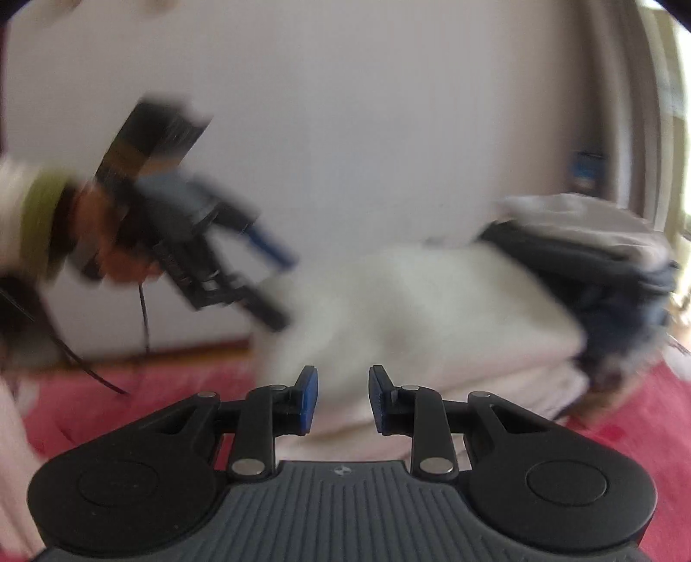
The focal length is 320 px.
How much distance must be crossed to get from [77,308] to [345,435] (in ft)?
4.733

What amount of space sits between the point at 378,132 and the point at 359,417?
0.976 meters

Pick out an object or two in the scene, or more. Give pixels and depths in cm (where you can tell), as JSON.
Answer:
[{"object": "white garment", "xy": [431, 302], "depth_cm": 21.9}, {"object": "pink bedspread", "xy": [129, 407]}]

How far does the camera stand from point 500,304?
229mm

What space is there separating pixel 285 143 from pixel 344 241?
0.395m

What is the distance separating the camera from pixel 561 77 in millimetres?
865

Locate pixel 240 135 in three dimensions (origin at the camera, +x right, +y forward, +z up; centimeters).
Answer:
(-31.2, 86.1, 49.0)

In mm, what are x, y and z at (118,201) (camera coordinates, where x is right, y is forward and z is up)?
(-153, 174, 65)

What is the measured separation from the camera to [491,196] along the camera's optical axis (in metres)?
1.113

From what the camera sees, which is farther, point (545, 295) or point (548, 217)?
point (548, 217)

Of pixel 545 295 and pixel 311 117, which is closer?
pixel 545 295

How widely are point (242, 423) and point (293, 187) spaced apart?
996 mm

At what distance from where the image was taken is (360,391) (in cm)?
17.2

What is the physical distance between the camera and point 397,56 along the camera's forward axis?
0.807 metres

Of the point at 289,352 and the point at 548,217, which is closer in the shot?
the point at 289,352

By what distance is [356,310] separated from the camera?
0.221 meters

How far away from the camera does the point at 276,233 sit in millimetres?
1057

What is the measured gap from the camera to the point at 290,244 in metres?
1.085
